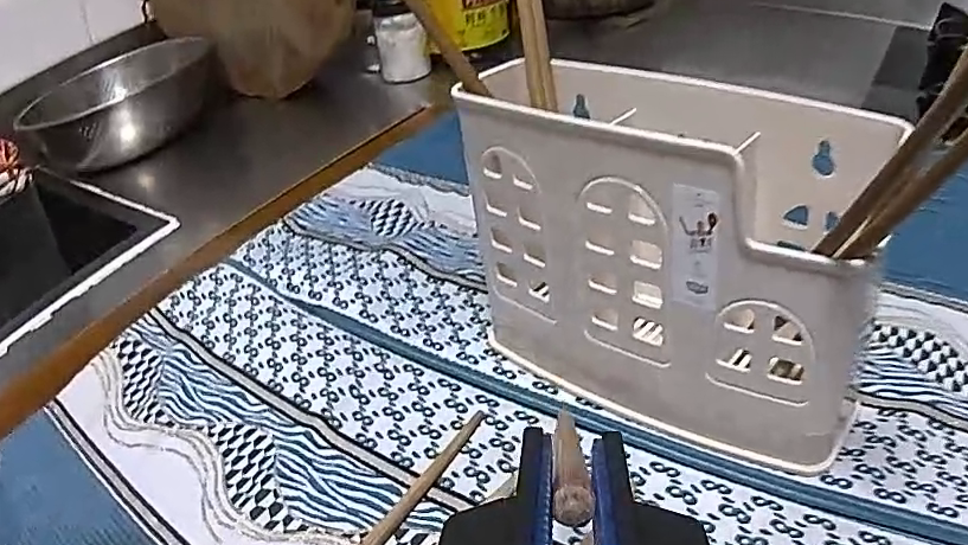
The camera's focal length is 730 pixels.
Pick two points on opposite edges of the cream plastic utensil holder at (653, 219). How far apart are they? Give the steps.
Actual size ≈ 15.8 cm
Opposite edges: (621, 412), (687, 78)
Size in pixels = √((687 − 621)² + (412 − 78)²) = 340 px
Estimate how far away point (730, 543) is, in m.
0.28
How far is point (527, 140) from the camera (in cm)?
30.0
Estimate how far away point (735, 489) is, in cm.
30.4
